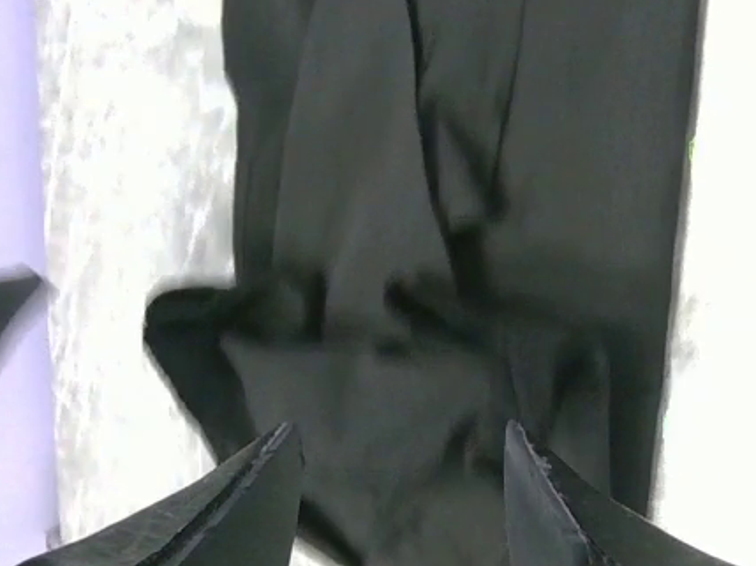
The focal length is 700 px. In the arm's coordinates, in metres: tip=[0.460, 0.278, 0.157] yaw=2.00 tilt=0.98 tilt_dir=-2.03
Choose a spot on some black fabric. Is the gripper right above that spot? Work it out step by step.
Black fabric: at (464, 108)
Where the gripper would land: (679, 359)
Gap right in the picture ≈ -0.085 m
Gap up in the picture ≈ 0.094 m
Picture right, in the arm's axes = (cos(yaw), sin(yaw)) = (cos(2.00), sin(2.00)) = (-0.416, 0.909)
Picture up, in the arm's axes = (-sin(yaw), cos(yaw)) = (-0.909, -0.416)
Move = gap right · picture right + gap up · picture up = -0.085 · (-0.416, 0.909) + 0.094 · (-0.909, -0.416) = (-0.050, -0.116) m
New position = tip + move = (0.460, 0.278) + (-0.050, -0.116) = (0.410, 0.162) m
Length of the move = √((-0.050)² + (-0.116)²) = 0.126 m
Lined up (within 0.02 m)? 0.126 ≥ 0.02, so no
